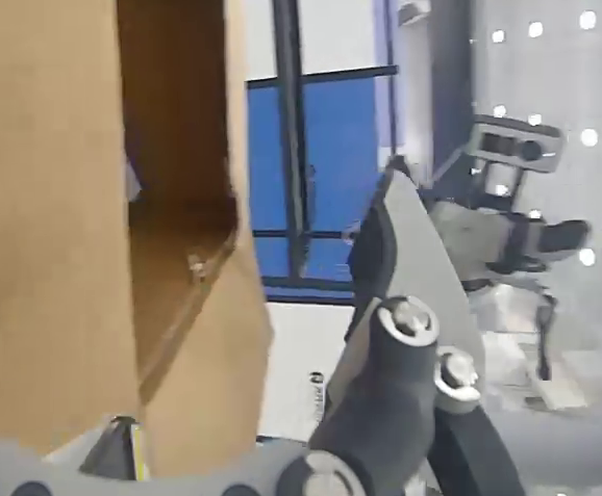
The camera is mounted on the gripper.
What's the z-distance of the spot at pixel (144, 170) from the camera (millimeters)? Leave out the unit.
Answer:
449
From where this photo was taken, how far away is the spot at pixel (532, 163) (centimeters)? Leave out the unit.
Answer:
47
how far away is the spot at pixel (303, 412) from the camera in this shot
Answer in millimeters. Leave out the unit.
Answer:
3879
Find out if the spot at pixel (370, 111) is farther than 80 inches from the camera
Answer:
Yes.
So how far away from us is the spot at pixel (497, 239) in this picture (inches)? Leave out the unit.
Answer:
17
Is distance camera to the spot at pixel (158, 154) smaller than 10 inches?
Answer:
No.
